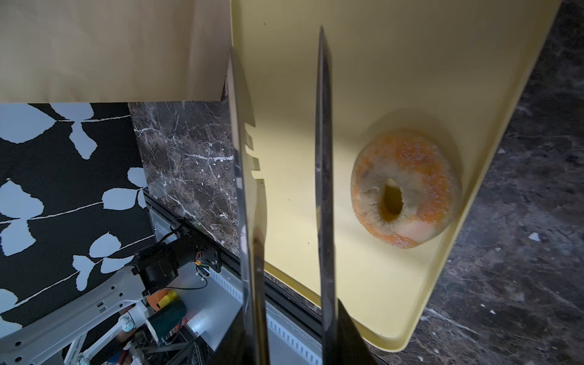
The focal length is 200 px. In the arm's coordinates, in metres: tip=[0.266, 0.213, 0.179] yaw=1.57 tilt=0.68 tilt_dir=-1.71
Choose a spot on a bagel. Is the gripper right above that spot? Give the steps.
Bagel: at (406, 189)
Spot straight below the gripper: (378, 204)
Gap right in the image ≈ 0.020 m
Gap up in the image ≈ 0.019 m
Image right, in the arm's axes = (cos(yaw), sin(yaw)) = (cos(1.57), sin(1.57)) = (0.001, 1.000)
Image up, in the arm's axes = (-sin(yaw), cos(yaw)) = (-1.000, 0.001)
Move = gap right × image right + gap up × image up = 0.020 × (0.001, 1.000) + 0.019 × (-1.000, 0.001) = (-0.019, 0.020) m
Goal = tip + move = (0.266, 0.213) + (-0.019, 0.020) = (0.247, 0.233) m
Length of the move = √((-0.019)² + 0.020²) = 0.028 m
Lined up (within 0.02 m)? 0.028 ≥ 0.02, so no
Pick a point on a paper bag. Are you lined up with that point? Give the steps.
Paper bag: at (110, 47)
Spot straight below the gripper: (378, 204)
Gap right in the image ≈ -0.233 m
Gap up in the image ≈ 0.125 m
Image right, in the arm's axes = (cos(yaw), sin(yaw)) = (cos(1.57), sin(1.57)) = (0.001, 1.000)
Image up, in the arm's axes = (-sin(yaw), cos(yaw)) = (-1.000, 0.001)
Move = gap right × image right + gap up × image up = -0.233 × (0.001, 1.000) + 0.125 × (-1.000, 0.001) = (-0.125, -0.233) m
Goal = tip + move = (0.266, 0.213) + (-0.125, -0.233) = (0.141, -0.020) m
Length of the move = √((-0.125)² + (-0.233)²) = 0.264 m
Lined up (within 0.02 m)? 0.264 ≥ 0.02, so no
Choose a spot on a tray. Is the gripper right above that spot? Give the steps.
Tray: at (362, 79)
Spot straight below the gripper: (378, 204)
Gap right in the image ≈ -0.038 m
Gap up in the image ≈ 0.100 m
Image right, in the arm's axes = (cos(yaw), sin(yaw)) = (cos(1.57), sin(1.57)) = (0.001, 1.000)
Image up, in the arm's axes = (-sin(yaw), cos(yaw)) = (-1.000, 0.001)
Move = gap right × image right + gap up × image up = -0.038 × (0.001, 1.000) + 0.100 × (-1.000, 0.001) = (-0.100, -0.038) m
Goal = tip + move = (0.266, 0.213) + (-0.100, -0.038) = (0.166, 0.175) m
Length of the move = √((-0.100)² + (-0.038)²) = 0.107 m
Lined up (within 0.02 m)? 0.107 ≥ 0.02, so no
